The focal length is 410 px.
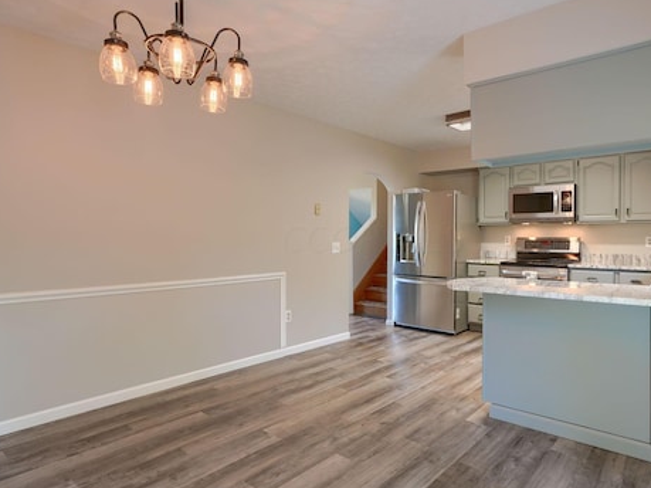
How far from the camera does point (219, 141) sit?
12.6 feet

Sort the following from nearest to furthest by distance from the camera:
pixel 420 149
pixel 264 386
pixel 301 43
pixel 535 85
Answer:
1. pixel 535 85
2. pixel 301 43
3. pixel 264 386
4. pixel 420 149

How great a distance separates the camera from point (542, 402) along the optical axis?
8.22 feet

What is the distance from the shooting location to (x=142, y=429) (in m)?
2.85

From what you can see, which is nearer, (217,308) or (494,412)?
(494,412)

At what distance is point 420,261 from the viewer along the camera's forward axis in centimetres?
543

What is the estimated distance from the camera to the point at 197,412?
3.08 m

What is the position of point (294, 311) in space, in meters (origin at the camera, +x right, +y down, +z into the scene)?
(-0.31, 0.72, 4.47)

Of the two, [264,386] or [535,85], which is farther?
[264,386]

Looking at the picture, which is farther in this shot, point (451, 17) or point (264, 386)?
point (264, 386)

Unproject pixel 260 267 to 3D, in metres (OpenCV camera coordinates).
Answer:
(-0.62, 0.23, 4.20)

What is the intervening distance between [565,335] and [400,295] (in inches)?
130

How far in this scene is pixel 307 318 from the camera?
460 centimetres

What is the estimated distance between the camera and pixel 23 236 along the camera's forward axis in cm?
292

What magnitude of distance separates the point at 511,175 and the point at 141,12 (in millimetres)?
4390

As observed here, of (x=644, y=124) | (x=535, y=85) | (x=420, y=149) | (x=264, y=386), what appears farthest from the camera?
(x=420, y=149)

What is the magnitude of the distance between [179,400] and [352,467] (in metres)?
1.63

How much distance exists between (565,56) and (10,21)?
336 centimetres

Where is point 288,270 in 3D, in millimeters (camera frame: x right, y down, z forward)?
(-366, 276, 4418)

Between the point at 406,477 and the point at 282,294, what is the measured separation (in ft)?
8.15

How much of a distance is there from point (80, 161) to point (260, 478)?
2.43m

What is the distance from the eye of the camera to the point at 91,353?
3197mm

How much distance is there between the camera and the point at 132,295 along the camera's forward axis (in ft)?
11.1
